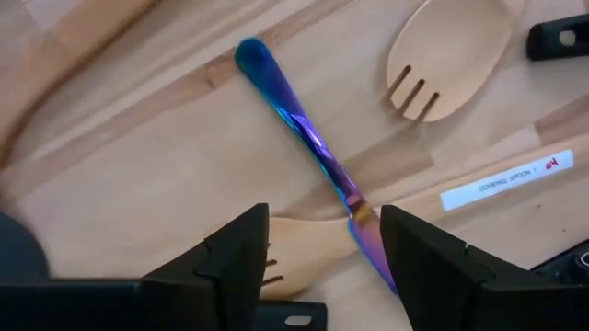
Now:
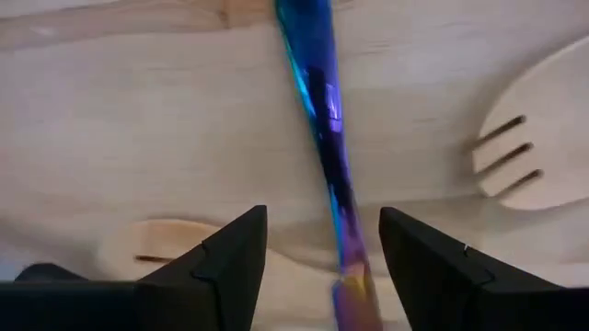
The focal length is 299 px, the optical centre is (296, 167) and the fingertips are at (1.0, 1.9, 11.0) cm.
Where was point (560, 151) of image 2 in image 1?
[443, 75]
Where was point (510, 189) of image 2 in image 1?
[425, 111]
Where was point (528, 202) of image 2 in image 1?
[441, 112]
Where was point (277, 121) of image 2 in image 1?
[266, 132]
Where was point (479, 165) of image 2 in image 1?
[398, 104]
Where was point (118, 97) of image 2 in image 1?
[161, 159]
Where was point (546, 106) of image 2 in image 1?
[418, 54]
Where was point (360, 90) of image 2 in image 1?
[309, 91]
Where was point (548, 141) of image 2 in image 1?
[433, 71]
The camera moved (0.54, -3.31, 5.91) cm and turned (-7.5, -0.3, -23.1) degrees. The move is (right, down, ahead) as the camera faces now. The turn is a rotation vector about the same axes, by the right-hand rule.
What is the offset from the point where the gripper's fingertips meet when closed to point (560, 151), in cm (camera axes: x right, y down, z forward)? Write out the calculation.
Same point in image 1: (443, 75)
Lens distortion: small
Corrected for the turn = (443, 75) rotated by (7.5, 0.3, 23.1) degrees = (484, 101)
Disparity in x = 484 - 560 = -76 px
Pixels from centre = 484 - 296 = 188 px
Depth = (focal length × move right - pixels from centre × move ahead) / disparity = (299 × 0.54 - 188 × 5.91) / (-76) = (161.46 - 1111.08) / (-76) = -949.62 / (-76) = 12.5 cm
Right of the camera ≈ 11.2 cm
Down from the camera ≈ -0.7 cm
Offset = (right, down, depth) - fingertips = (11.2, -0.7, 12.5) - (1.0, 1.9, 11.0) = (10.2, -2.6, 1.5) cm
Between the fingers? no
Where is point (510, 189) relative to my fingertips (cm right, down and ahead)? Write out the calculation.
Same point in image 1: (425, 111)
Lens distortion: small
Corrected for the turn = (425, 111) rotated by (7.5, 0.3, 23.1) degrees = (449, 128)
Disparity in x = 449 - 510 = -61 px
Pixels from centre = 449 - 296 = 153 px
Depth = (focal length × move right - pixels from centre × move ahead) / disparity = (299 × 0.54 - 153 × 5.91) / (-61) = (161.46 - 904.23) / (-61) = -742.77 / (-61) = 12.2 cm
Right of the camera = (x - centre x) × depth / focal length = (510 - 296) × 12.2 / 299 = 8.7 cm
Down from the camera = (y - centre y) × depth / focal length = (189 - 167) × 12.2 / 299 = 0.9 cm
Offset = (right, down, depth) - fingertips = (8.7, 0.9, 12.2) - (1.0, 1.9, 11.0) = (7.7, -1.0, 1.2) cm
Between the fingers? no
